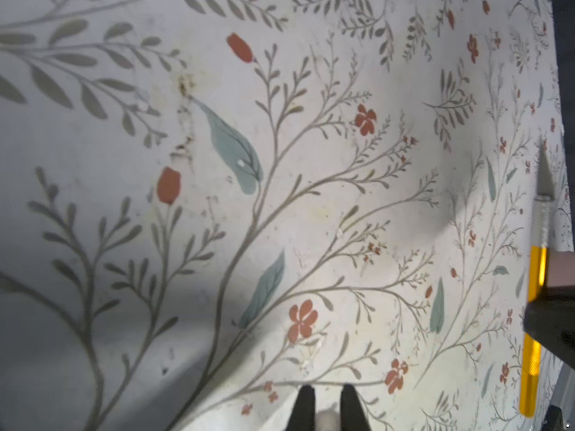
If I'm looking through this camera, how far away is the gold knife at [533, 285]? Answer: ~12.7cm
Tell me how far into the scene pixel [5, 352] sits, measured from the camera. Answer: ~7.7cm
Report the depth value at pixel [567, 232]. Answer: ~35.2cm
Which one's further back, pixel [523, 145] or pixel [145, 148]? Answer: pixel [523, 145]
